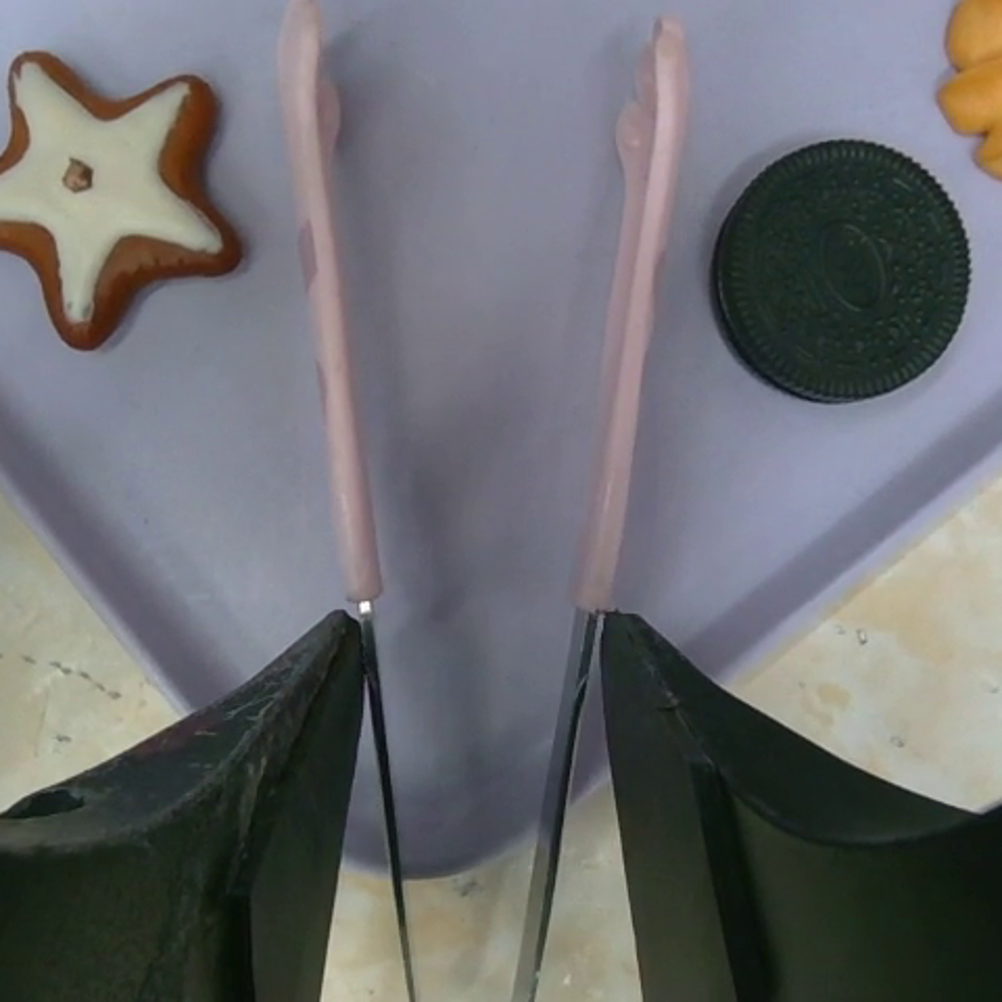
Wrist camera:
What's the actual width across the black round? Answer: around 47 mm
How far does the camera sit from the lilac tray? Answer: around 162 mm
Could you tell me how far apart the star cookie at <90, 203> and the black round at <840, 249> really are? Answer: around 129 mm
